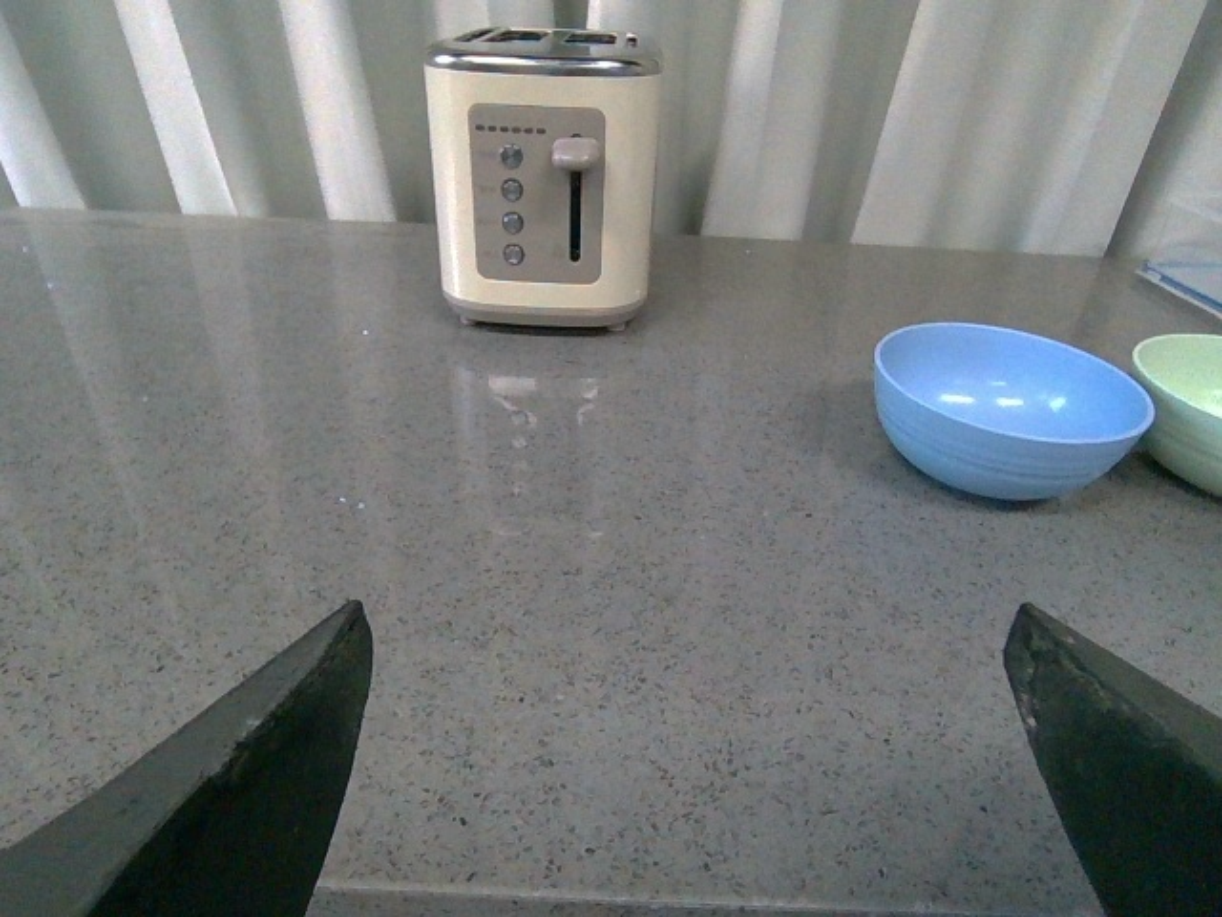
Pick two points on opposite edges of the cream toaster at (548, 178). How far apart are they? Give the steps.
Real size: about 14.2 cm
Opposite edges: (434, 178), (653, 178)
Size in pixels = 653 - 434 = 219 px
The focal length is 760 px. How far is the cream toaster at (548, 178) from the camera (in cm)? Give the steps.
Depth = focal length * real size / size in pixels = 760 * 14.2 / 219 = 49.3 cm
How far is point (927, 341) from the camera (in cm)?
43.6
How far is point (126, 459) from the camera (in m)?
0.40
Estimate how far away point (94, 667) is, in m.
0.28
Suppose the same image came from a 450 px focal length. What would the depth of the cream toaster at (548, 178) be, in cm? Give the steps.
Depth = focal length * real size / size in pixels = 450 * 14.2 / 219 = 29.2 cm
